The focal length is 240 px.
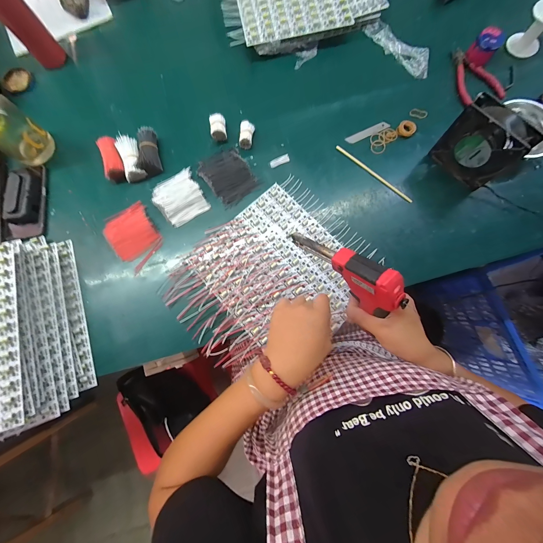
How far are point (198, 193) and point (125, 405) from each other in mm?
658

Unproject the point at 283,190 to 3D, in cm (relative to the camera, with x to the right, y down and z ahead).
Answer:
(2.5, -16.7, 50.0)

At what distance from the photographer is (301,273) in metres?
0.46

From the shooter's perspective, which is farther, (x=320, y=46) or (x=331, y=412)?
(x=320, y=46)

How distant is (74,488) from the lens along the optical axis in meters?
0.97

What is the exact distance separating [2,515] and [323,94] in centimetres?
200.6

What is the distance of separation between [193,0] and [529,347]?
152.7 cm

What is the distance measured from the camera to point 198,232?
1.596 feet

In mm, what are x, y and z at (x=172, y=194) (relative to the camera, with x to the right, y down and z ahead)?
(-201, -157, 488)

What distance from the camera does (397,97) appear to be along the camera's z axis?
0.54 m

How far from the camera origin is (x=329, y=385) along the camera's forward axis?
30.1cm

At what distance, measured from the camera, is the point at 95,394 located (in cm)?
104.1

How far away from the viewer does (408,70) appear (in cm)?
55.0

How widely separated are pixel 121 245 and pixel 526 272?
144.4 centimetres

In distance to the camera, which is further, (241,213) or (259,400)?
(241,213)

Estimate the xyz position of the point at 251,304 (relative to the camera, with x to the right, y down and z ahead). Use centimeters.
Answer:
(-3.8, 6.1, 44.7)

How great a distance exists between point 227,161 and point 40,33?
49.6 cm

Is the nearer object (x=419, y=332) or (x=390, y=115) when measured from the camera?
(x=419, y=332)

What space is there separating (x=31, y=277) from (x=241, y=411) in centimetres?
45.2

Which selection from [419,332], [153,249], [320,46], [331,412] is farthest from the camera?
[320,46]

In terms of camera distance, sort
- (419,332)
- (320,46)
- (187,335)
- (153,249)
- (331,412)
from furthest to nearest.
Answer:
(320,46), (153,249), (187,335), (419,332), (331,412)

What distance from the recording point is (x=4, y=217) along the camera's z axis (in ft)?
1.56

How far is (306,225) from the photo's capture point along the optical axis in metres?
0.48
